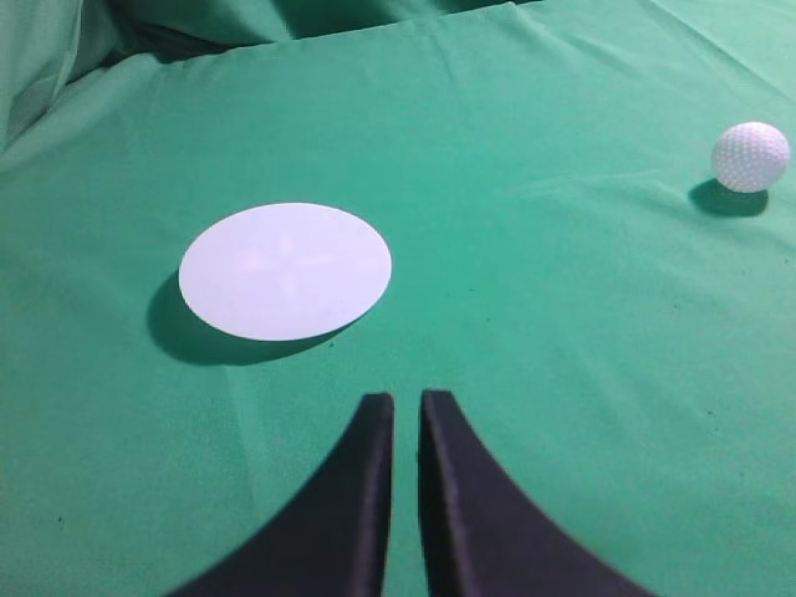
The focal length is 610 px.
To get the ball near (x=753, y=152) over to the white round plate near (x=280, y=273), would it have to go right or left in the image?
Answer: left
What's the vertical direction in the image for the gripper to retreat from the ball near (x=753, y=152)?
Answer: down
